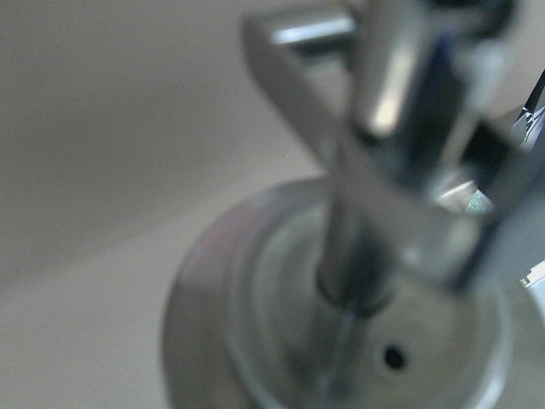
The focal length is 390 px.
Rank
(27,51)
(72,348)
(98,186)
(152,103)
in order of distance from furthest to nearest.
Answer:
1. (72,348)
2. (98,186)
3. (152,103)
4. (27,51)

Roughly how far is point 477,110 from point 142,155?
0.269 meters

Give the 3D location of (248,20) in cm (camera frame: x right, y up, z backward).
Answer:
(-1.7, 12.6, -27.1)

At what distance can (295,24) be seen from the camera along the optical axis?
8.32 inches

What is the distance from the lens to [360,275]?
0.209 metres

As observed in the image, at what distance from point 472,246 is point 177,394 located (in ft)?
0.576

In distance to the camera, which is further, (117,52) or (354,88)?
(117,52)

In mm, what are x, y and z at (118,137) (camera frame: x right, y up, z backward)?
(-120, 51, -306)

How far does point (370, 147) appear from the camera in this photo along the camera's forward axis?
0.459 feet

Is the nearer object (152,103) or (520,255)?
(520,255)

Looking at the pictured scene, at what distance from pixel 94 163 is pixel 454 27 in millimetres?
280

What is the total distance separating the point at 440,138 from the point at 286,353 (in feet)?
0.501

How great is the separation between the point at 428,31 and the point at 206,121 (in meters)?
0.251

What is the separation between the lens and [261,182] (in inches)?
17.83

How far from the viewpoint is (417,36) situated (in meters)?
0.112

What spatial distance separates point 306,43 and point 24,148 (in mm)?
208

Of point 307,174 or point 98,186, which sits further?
point 307,174

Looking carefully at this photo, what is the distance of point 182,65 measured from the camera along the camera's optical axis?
0.286 metres

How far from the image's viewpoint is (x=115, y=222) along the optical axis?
14.95 inches

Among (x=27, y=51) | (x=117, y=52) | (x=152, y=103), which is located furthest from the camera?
(x=152, y=103)

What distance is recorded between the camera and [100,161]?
316mm

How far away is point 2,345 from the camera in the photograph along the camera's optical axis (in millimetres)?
436

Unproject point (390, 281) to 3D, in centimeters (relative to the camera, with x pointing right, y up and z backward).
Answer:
(6.7, -4.5, -22.5)
